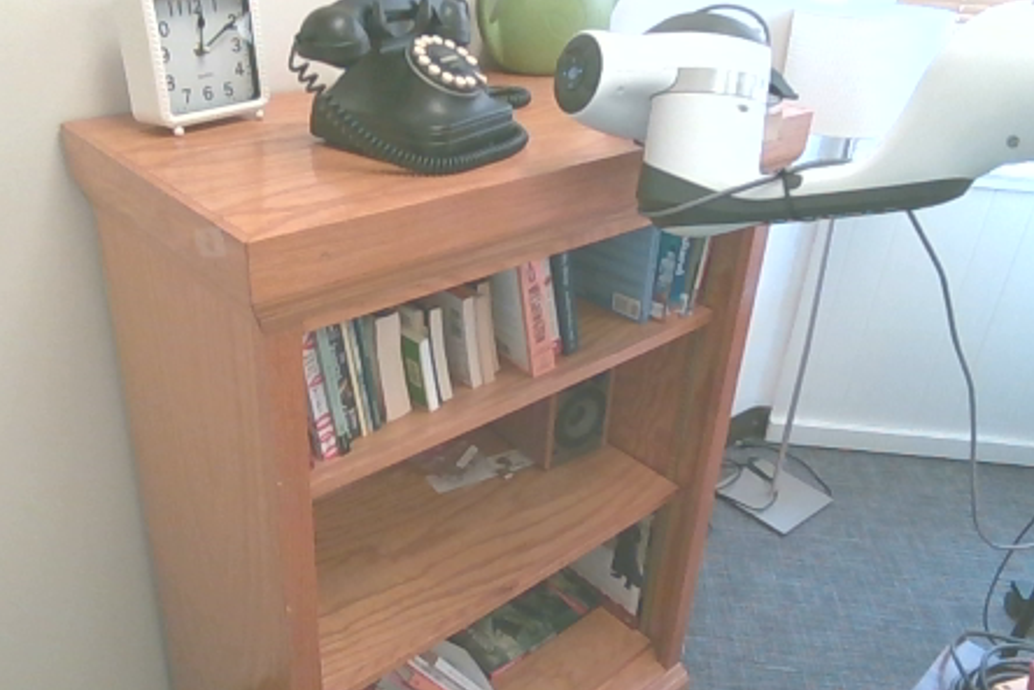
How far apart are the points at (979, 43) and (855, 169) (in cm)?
11.4
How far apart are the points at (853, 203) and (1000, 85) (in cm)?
12.4
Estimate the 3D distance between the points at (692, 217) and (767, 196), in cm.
6.2
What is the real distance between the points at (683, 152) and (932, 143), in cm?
18.6
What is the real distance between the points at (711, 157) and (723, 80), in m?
0.062
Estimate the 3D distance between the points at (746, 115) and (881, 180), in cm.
12.5
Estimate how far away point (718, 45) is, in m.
0.752
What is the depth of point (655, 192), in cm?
78.3
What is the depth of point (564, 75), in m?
0.825
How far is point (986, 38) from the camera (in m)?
0.633
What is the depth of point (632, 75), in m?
0.782
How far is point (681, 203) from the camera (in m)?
0.769
